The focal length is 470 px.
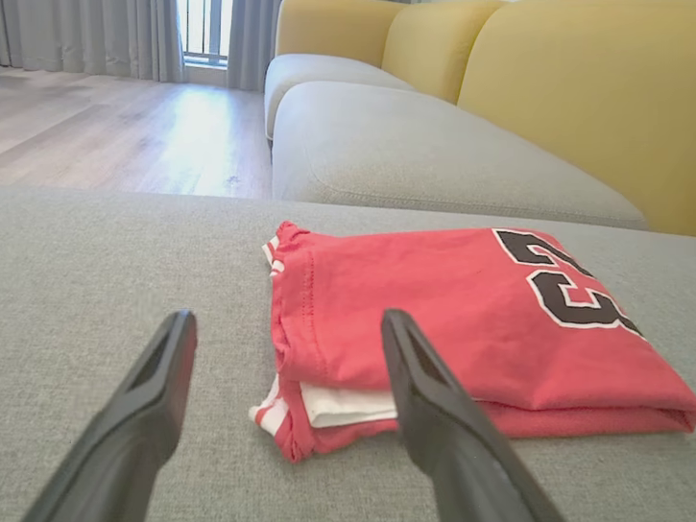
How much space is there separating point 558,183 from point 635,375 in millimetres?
589

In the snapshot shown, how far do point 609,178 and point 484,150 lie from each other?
0.248 metres

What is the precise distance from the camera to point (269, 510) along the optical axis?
0.171 metres

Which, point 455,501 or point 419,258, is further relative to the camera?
point 419,258

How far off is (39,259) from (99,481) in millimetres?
285

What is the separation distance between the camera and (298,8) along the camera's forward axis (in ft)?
8.350

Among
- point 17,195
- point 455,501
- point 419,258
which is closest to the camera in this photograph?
point 455,501

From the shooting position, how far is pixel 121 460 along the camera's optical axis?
0.064m

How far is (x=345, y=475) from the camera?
0.190 meters

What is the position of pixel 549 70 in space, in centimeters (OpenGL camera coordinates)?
(46.4, 44.3, -117.2)

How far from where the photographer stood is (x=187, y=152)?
73.37 inches

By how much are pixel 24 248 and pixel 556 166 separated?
0.844 m

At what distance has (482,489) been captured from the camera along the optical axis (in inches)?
2.54

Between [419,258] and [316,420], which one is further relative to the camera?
[419,258]

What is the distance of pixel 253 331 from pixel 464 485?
19.9 centimetres

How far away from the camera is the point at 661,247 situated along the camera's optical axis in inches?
19.57

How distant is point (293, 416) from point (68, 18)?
154.92 inches

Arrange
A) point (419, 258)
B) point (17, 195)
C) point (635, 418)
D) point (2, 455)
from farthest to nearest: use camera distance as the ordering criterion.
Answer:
1. point (17, 195)
2. point (419, 258)
3. point (635, 418)
4. point (2, 455)

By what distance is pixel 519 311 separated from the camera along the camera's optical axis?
0.835 feet

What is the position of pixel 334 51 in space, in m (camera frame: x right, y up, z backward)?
(-0.080, 1.154, -2.647)

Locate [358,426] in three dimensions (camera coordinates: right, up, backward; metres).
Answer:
(0.004, -0.070, -0.197)

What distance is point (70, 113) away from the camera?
7.072 ft

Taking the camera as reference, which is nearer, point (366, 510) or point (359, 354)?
point (366, 510)
